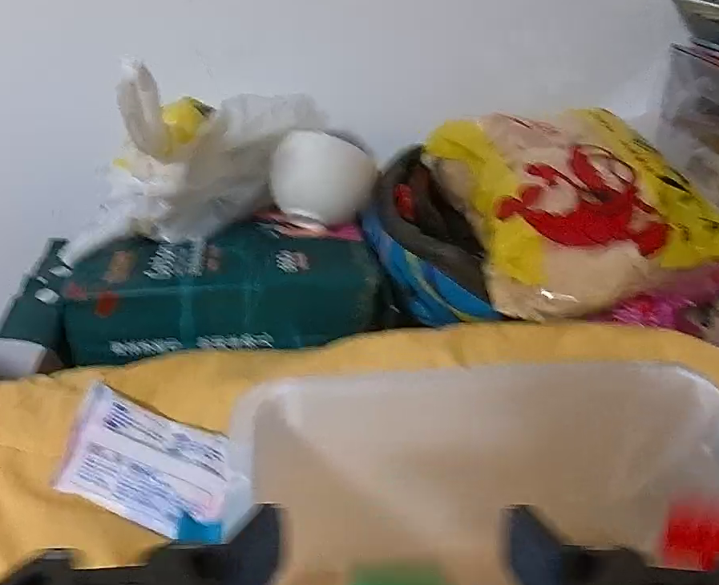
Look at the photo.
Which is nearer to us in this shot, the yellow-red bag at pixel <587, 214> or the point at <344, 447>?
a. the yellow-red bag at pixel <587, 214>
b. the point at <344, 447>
b
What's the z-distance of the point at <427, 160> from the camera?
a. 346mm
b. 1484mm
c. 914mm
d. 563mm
d
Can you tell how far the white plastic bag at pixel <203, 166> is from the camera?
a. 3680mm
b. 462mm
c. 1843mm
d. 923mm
b
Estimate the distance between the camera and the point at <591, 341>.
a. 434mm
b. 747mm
a
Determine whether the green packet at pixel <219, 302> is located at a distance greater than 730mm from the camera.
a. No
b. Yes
a
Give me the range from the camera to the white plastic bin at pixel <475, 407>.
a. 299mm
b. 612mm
a
